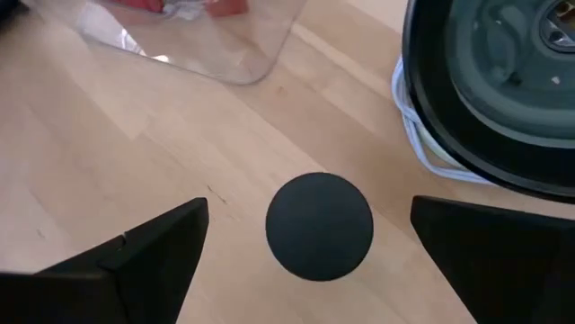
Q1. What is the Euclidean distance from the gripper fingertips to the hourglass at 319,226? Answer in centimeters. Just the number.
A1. 1.8

